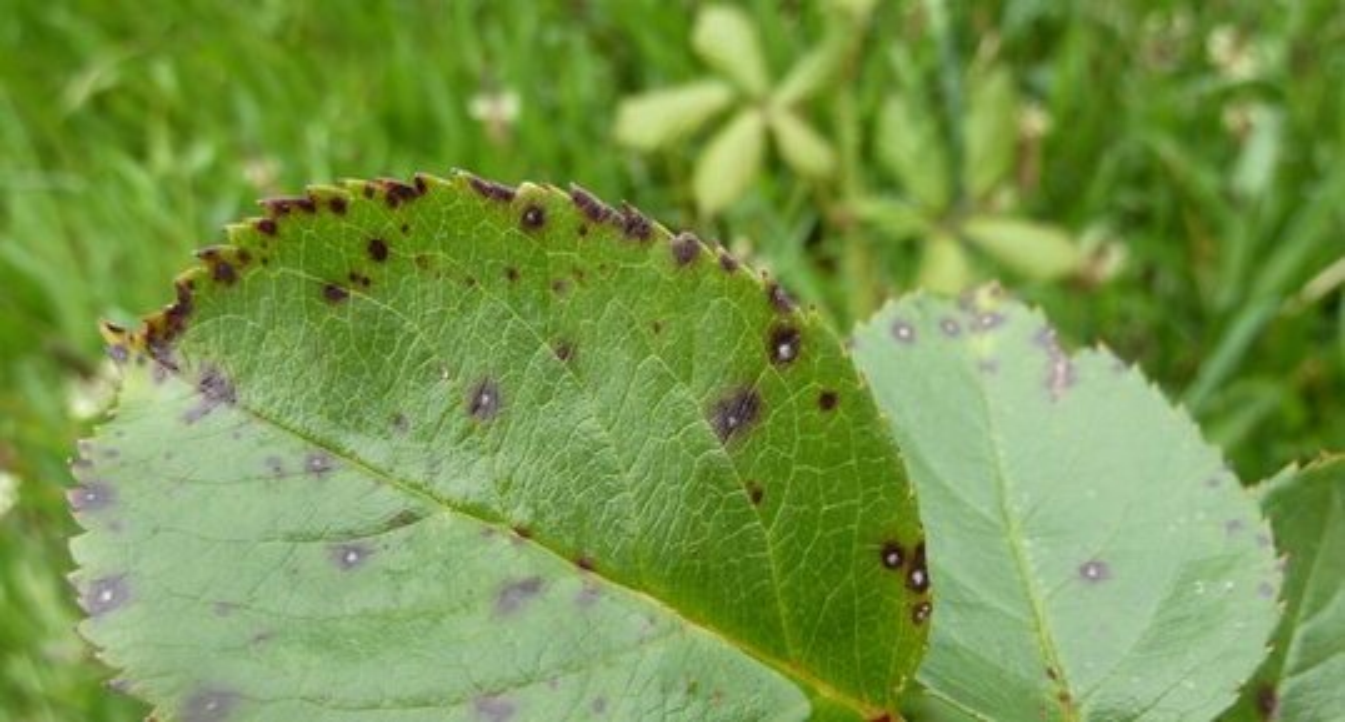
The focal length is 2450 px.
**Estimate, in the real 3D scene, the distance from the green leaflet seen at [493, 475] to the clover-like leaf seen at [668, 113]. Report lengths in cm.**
24.7 centimeters

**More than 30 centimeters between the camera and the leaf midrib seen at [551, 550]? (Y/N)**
N

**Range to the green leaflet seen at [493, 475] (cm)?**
14.3 centimeters

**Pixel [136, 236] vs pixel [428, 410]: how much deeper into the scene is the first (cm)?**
28.7 centimeters

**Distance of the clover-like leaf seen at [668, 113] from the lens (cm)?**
38.5 centimeters

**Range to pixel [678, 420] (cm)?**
14.2 centimeters

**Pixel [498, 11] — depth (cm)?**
47.3 centimeters

